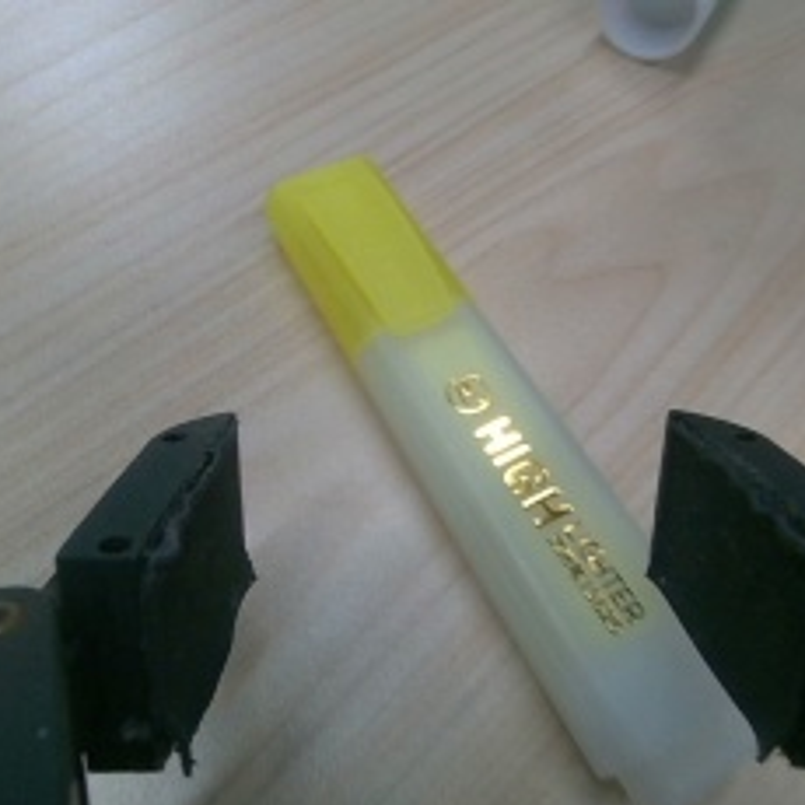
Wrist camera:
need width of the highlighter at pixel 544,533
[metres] 0.025m
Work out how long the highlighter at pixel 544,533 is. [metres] 0.122m
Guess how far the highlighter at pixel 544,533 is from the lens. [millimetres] 114mm
